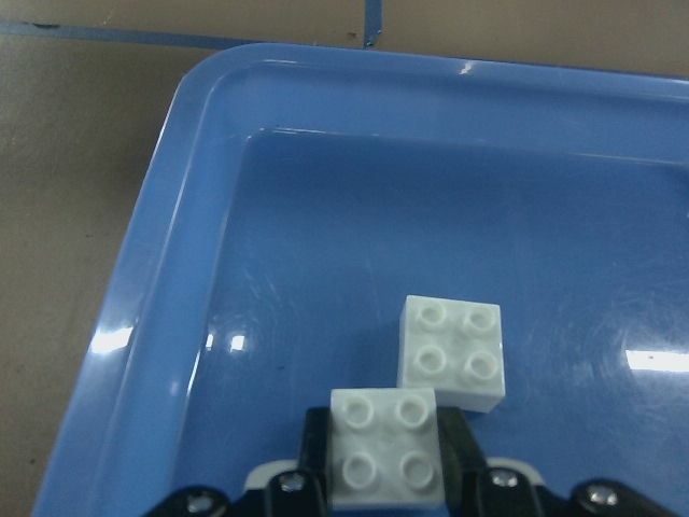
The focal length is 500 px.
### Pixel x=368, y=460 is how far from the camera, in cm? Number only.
13.9

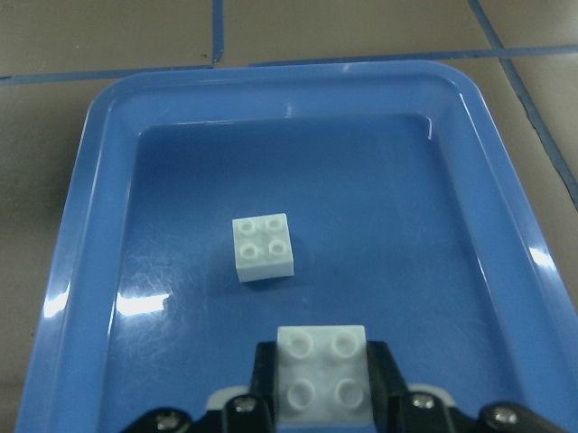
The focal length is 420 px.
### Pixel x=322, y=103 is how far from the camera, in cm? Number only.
30.6

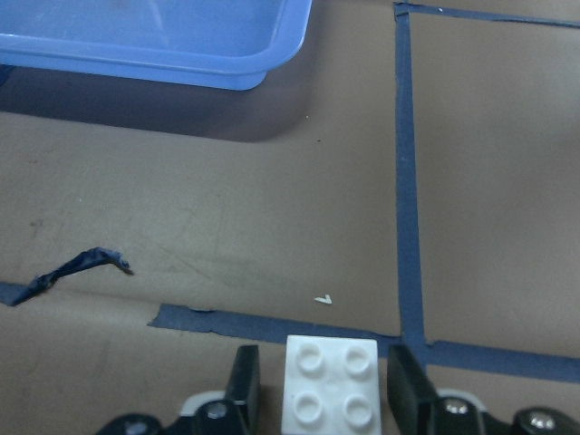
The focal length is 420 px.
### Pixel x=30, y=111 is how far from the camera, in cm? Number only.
23.5

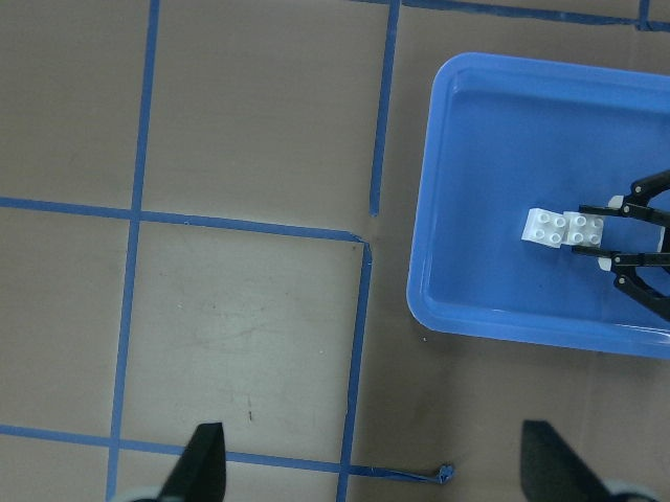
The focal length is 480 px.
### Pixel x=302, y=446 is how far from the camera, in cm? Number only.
50.1

